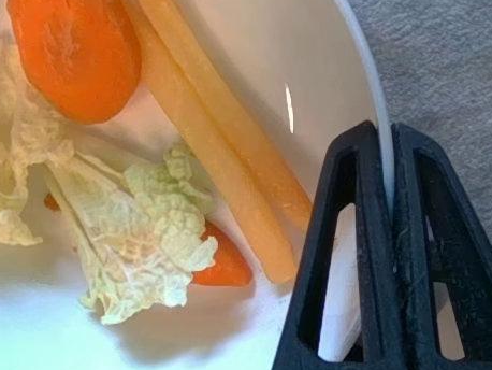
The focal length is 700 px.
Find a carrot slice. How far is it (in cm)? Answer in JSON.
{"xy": [71, 24], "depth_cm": 14.8}
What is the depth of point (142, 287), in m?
0.157
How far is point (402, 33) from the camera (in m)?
0.743
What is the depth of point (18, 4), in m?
0.151
